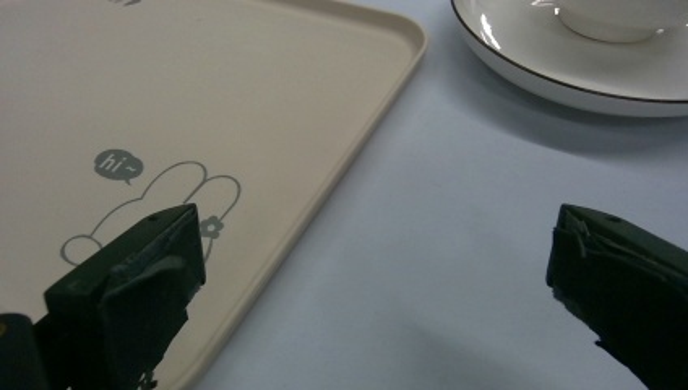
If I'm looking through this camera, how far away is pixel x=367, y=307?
14.1 cm
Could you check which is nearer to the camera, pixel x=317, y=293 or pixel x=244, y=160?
pixel x=317, y=293
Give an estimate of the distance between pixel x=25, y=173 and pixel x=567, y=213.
25.1 cm
